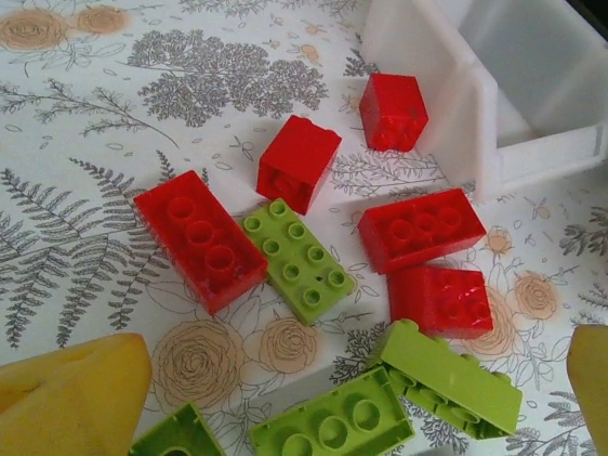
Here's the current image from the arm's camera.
Which sideways direction is away from the lime green brick seen at column 477, row 401 for the gripper, left or right?
Left.
Is the gripper located left or right of the lime green lego seen at column 311, row 282 in the camera view?
Right.
To put the lime green brick seen at column 477, row 401 at the lime green lego seen at column 311, row 282, which way in the frame must it move? Answer with up or down.
Up.
